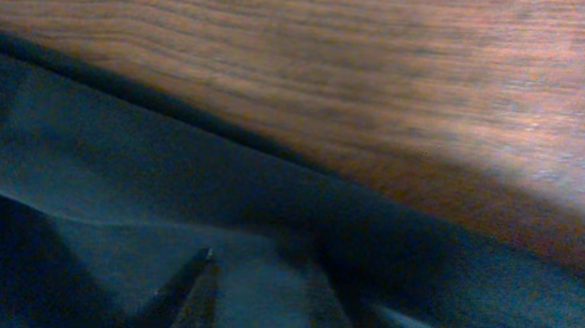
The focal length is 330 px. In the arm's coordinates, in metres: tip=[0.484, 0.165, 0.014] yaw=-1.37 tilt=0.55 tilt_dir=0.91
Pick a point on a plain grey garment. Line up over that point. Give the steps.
Plain grey garment: at (99, 161)
Going straight down, the gripper lands at: (275, 251)
Offset right in the image ~ -0.078 m
Offset up in the image ~ 0.027 m
Image right, in the arm's axes = (cos(yaw), sin(yaw)) = (cos(-1.37), sin(-1.37)) = (0.199, -0.980)
Image up, in the arm's axes = (-sin(yaw), cos(yaw)) = (0.980, 0.199)
Move = offset right * image right + offset up * image up = -0.078 * (0.199, -0.980) + 0.027 * (0.980, 0.199) = (0.011, 0.082) m
Target = tip + move = (0.484, 0.165) + (0.011, 0.082) = (0.495, 0.247) m
Distance to move = sqrt(0.011**2 + 0.082**2) = 0.083 m
Already lined up (within 0.02 m)? 0.083 >= 0.02, so no
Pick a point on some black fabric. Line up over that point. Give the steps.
Black fabric: at (144, 189)
Going straight down, the gripper lands at: (275, 251)
Offset right in the image ~ -0.053 m
Offset up in the image ~ 0.018 m
Image right, in the arm's axes = (cos(yaw), sin(yaw)) = (cos(-1.37), sin(-1.37)) = (0.199, -0.980)
Image up, in the arm's axes = (-sin(yaw), cos(yaw)) = (0.980, 0.199)
Move = offset right * image right + offset up * image up = -0.053 * (0.199, -0.980) + 0.018 * (0.980, 0.199) = (0.007, 0.056) m
Target = tip + move = (0.484, 0.165) + (0.007, 0.056) = (0.491, 0.221) m
Distance to move = sqrt(0.007**2 + 0.056**2) = 0.056 m
Already lined up (within 0.02 m)? 0.056 >= 0.02, so no
